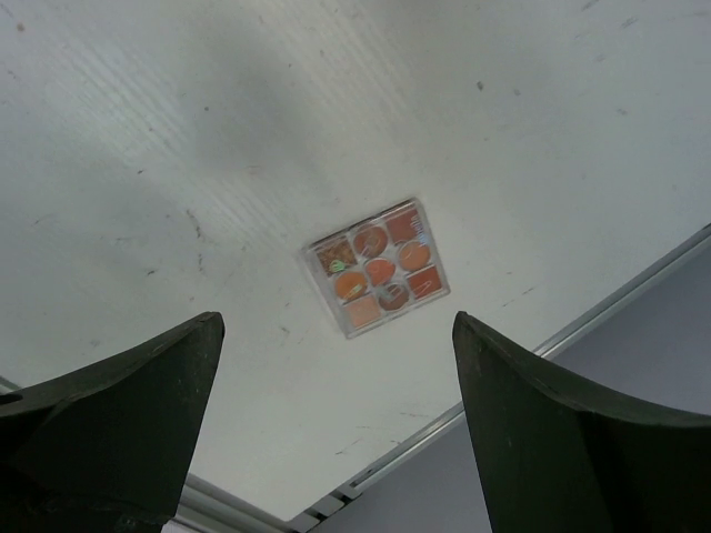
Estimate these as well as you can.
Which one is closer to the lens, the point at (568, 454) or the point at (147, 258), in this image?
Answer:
The point at (568, 454) is nearer the lens.
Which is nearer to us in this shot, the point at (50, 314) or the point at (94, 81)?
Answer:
That would be the point at (94, 81).
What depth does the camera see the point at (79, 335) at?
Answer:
The camera is 23.6 centimeters from the point at (79, 335).
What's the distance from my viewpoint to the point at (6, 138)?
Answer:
I'd say 18.3 centimeters.
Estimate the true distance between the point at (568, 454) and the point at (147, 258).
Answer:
Just about 21.1 centimeters.
